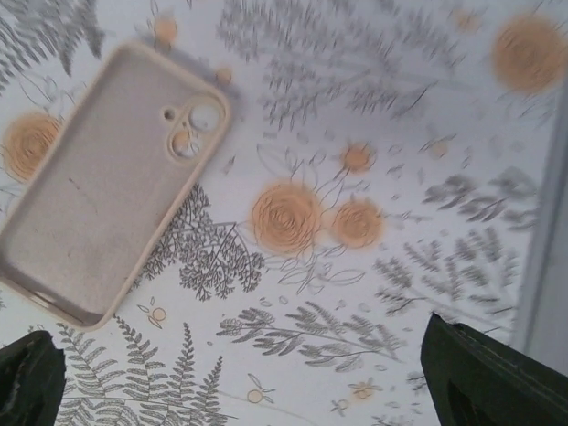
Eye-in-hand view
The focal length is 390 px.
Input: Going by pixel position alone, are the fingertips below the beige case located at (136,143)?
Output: yes
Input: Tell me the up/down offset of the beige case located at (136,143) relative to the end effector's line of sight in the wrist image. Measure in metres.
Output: 0.011 m up
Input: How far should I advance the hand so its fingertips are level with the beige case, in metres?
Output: around 0.144 m
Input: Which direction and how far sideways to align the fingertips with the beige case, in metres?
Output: 0.066 m to the left
